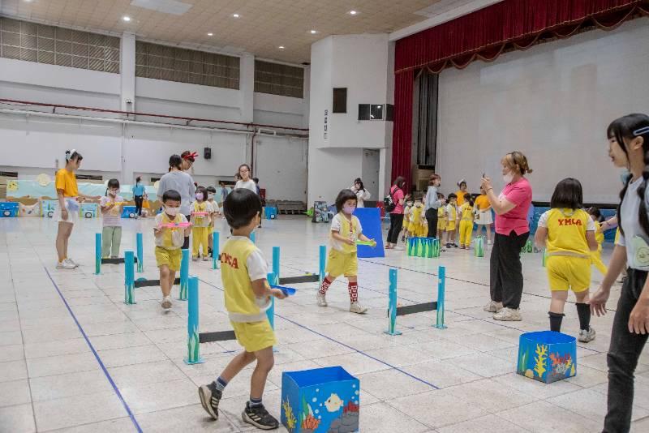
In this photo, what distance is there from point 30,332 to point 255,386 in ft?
9.30

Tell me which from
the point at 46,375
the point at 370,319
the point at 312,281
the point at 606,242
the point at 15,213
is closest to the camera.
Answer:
the point at 46,375

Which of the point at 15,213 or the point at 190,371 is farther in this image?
the point at 15,213

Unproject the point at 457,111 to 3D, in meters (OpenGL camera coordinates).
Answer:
(4.95, 3.92, -19.62)

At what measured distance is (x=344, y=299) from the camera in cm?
653

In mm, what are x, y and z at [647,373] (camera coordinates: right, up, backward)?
(2458, -1193, -3998)

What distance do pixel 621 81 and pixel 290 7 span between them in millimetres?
10722

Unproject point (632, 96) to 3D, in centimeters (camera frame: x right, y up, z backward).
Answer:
(821, 321, -1402)

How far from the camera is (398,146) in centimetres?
2080

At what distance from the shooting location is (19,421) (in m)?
2.92

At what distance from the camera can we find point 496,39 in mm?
16031

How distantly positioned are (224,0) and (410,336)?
16.2 m

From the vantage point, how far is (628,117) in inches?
94.0

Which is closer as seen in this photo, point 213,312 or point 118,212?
point 213,312

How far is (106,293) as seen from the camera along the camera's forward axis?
6.43 metres

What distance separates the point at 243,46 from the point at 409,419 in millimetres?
23012

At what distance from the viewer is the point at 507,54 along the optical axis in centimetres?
1752

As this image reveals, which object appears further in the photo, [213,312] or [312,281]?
[312,281]

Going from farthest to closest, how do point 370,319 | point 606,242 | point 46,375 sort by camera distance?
point 606,242 > point 370,319 > point 46,375

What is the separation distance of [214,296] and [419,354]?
3005mm

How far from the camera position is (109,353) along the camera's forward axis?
414 centimetres

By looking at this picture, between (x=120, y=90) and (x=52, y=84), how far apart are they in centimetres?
262

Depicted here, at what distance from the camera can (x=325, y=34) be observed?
2123cm
